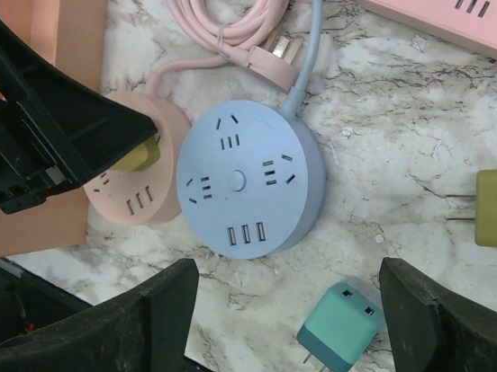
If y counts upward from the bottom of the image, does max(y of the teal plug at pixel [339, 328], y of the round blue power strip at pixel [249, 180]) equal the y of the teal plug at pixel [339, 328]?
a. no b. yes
a.
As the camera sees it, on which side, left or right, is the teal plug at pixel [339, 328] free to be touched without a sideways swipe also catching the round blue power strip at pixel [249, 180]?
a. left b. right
b.
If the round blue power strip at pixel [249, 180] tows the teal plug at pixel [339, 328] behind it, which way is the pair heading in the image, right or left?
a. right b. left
b.
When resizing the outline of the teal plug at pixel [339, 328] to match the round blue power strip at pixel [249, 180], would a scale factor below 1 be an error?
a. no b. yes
b.
